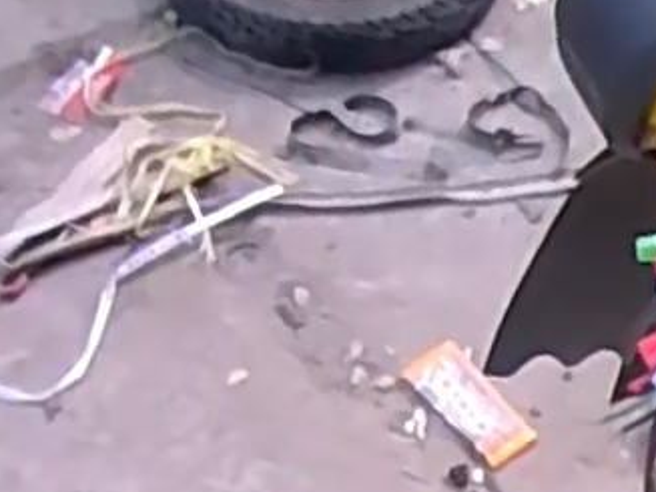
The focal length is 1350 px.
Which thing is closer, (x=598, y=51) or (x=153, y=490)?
(x=598, y=51)

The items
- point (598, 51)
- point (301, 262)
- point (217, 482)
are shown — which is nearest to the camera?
point (598, 51)

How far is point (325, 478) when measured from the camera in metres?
0.995

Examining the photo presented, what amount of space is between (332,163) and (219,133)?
0.104 metres

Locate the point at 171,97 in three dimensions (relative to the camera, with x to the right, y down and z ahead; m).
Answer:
(-0.138, -0.132, 1.235)

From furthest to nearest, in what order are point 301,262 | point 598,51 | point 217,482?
point 301,262 → point 217,482 → point 598,51

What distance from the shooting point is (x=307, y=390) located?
104.8cm

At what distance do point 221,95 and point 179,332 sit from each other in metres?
0.251

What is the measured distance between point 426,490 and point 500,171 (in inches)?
12.38

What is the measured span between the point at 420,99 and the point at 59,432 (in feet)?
1.415

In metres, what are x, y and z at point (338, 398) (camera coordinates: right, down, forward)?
(0.008, 0.117, 1.041)

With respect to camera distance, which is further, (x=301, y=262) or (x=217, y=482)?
(x=301, y=262)

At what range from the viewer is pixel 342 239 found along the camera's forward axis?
44.54 inches

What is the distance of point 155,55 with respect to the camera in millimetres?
1262

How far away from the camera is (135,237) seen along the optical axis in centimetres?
113.7

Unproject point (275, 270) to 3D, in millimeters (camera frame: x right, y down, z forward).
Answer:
(-42, 20, 1122)

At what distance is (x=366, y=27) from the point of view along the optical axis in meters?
1.205

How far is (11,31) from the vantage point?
4.215 ft

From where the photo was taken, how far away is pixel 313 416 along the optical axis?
1030 mm

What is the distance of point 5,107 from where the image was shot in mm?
1225

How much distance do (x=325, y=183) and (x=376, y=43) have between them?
140mm

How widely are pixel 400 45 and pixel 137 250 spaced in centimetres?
30.0
